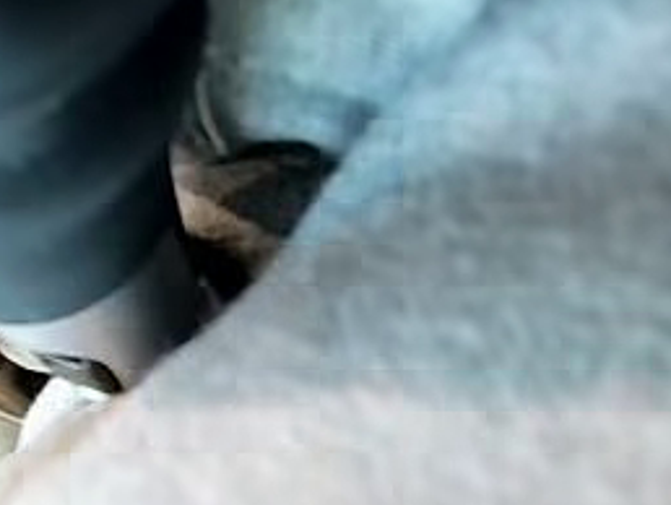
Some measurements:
distance camera point <544, 357>
In cm, please.
About 6.0 centimeters
need distance point <521, 201> to point <461, 201>
In cm, please.
About 0.5 centimeters
What's the 3D distance point <383, 149> to point <217, 454> (cm)?
About 3.0 centimeters
If I'm looking through this camera, how far away is point <383, 149> (cm)?
About 7.4 centimeters
How far from point <544, 357> is point <433, 152> (cm)?
About 2.0 centimeters
Camera distance of point <217, 454> (cm)?
About 6.6 centimeters
